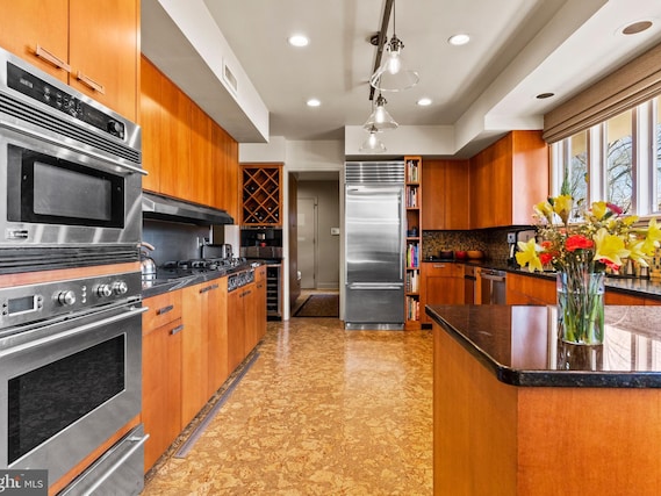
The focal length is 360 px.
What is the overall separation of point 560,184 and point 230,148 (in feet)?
11.8

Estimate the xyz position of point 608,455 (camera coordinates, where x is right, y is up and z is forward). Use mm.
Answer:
(564, -422, 726)

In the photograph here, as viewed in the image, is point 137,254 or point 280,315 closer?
point 137,254

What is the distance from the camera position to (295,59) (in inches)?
121

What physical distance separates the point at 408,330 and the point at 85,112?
4290mm

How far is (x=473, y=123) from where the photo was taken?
13.2 feet

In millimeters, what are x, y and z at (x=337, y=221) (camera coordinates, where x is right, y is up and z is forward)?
(174, 626, 8577)

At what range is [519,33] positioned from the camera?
2661 mm

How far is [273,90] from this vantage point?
368 cm

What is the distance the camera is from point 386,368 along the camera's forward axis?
10.7ft

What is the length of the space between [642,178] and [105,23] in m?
3.41

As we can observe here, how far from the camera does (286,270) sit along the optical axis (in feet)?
16.9

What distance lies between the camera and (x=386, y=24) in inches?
94.1

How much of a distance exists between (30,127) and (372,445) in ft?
6.67

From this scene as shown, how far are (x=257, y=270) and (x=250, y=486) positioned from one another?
2.22 meters

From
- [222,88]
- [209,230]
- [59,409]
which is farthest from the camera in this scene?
[209,230]

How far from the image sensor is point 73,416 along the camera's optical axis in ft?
3.69

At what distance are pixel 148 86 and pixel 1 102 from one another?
5.75 ft

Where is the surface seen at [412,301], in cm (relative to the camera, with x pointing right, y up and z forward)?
(110, -71, 482)

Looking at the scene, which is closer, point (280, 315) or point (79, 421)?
point (79, 421)

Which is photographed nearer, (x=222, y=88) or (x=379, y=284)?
(x=222, y=88)

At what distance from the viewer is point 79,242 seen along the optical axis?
114 cm

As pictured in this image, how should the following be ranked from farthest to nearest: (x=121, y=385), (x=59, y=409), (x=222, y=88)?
1. (x=222, y=88)
2. (x=121, y=385)
3. (x=59, y=409)
